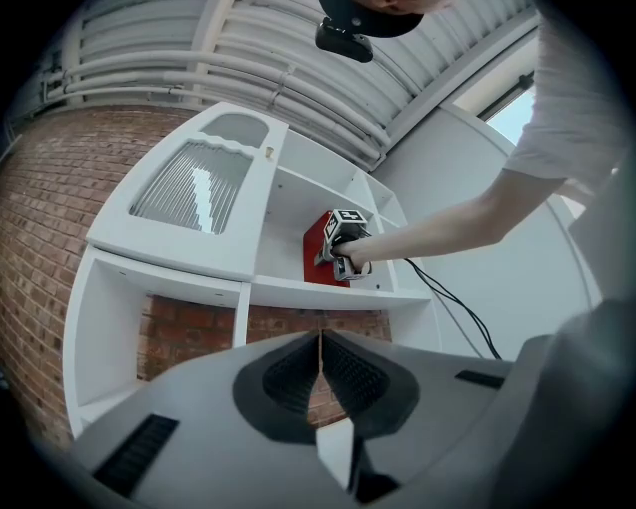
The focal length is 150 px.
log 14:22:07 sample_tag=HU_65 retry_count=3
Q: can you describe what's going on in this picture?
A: someone in a pale short-sleeved top is reaching into a white shelving unit, holding a device with black and white markers next to a red object. the view is a round fisheye one, with a gripper's dark pads close up at the bottom. pipes run along the ceiling overhead.
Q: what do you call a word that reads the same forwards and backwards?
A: a palindrome
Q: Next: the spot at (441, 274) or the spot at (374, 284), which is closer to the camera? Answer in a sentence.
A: Between the spot at (374, 284) and the spot at (441, 274), the nearer to the camera turns out to be the spot at (374, 284).
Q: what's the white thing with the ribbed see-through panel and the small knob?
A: a cabinet door
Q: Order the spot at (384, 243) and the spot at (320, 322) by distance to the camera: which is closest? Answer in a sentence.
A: In the depth comparison of the spot at (384, 243) and the spot at (320, 322), the closer one is the spot at (384, 243).
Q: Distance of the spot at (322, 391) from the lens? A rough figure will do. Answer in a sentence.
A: Looking through the camera, the spot at (322, 391) is about 408 millimetres away.
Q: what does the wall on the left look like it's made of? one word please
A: brick
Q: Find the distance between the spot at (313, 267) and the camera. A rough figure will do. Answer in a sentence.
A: The distance between the camera and the spot at (313, 267) comes out to 486 millimetres.
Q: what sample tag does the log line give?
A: HU_65
